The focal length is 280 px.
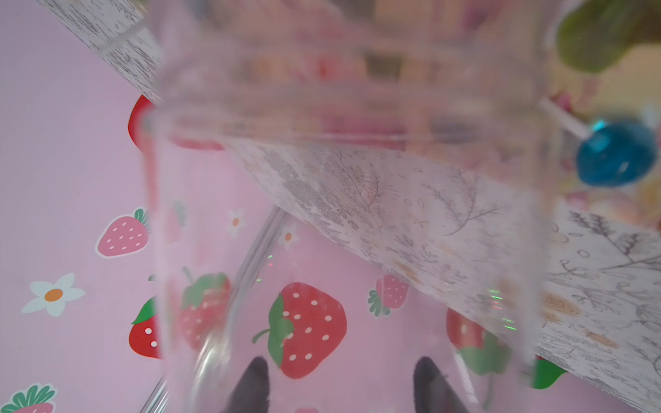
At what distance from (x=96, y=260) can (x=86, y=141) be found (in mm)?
158

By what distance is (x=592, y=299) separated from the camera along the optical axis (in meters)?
0.162

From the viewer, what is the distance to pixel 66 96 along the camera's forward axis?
0.345 meters

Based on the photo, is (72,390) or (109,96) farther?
(72,390)

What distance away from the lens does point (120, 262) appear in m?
0.443

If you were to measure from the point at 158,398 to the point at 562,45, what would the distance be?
29.13 inches

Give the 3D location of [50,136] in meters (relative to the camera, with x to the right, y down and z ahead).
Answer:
(-0.323, -0.077, 0.345)

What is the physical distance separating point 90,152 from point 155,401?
455 millimetres

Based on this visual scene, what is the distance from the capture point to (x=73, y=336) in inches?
16.86

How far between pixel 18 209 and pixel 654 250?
541 millimetres

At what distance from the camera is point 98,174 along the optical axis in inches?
15.41

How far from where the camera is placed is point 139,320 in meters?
0.492

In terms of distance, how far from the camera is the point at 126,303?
46.9 centimetres

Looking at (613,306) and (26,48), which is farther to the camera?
(26,48)

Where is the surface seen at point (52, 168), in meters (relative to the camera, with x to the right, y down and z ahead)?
(-0.331, -0.043, 0.356)

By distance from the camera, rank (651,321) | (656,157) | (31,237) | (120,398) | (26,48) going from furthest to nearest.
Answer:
(120,398)
(31,237)
(26,48)
(651,321)
(656,157)

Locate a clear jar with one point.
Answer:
(343, 207)

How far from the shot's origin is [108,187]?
0.404m
